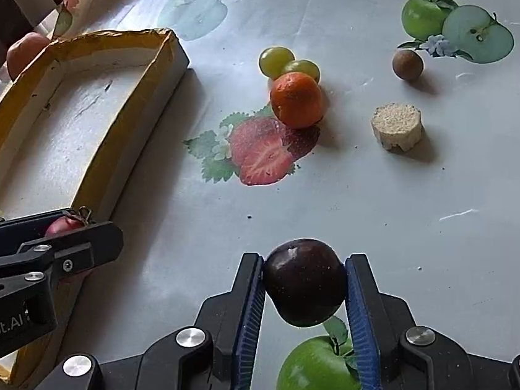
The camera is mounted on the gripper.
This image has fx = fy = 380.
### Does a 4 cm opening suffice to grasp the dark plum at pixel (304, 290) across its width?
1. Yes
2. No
1.

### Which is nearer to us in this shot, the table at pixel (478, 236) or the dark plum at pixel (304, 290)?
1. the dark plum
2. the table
1.

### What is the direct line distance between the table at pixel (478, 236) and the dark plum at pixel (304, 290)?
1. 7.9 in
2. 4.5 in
2.

